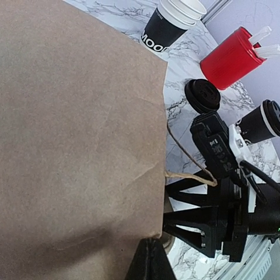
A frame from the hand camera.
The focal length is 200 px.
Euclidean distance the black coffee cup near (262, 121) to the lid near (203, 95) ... 14.0 centimetres
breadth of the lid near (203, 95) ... 8.9 centimetres
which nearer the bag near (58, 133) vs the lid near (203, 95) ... The bag
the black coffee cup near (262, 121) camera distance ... 37.4 centimetres
